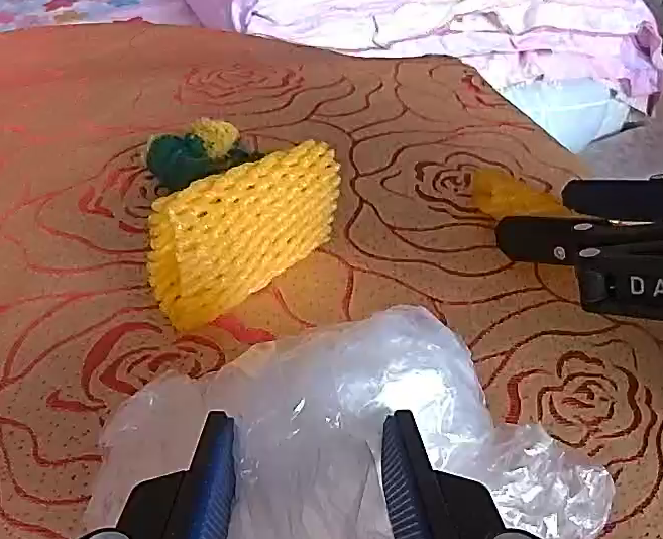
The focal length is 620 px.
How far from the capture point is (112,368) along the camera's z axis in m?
0.185

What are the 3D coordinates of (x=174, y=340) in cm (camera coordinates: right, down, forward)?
(-5.1, 2.3, 19.9)

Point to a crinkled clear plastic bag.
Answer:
[356,417]

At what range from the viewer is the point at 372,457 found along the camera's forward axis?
116mm

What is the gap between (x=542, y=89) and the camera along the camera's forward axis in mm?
870

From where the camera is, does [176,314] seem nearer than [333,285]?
Yes

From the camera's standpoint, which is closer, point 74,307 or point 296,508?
point 296,508

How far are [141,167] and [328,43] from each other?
458mm

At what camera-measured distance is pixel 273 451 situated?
0.112 m

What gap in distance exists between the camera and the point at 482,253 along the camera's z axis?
26.3 centimetres

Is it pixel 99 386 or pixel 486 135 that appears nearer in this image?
pixel 99 386

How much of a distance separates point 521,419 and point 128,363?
0.131 m

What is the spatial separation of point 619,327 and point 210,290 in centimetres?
16.9

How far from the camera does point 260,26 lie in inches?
24.93

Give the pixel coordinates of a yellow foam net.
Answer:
(245, 235)

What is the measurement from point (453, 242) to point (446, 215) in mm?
20

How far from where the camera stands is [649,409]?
0.212 meters

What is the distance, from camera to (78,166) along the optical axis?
0.263 m

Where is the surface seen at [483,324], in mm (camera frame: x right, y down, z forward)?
(58, 21, 231)
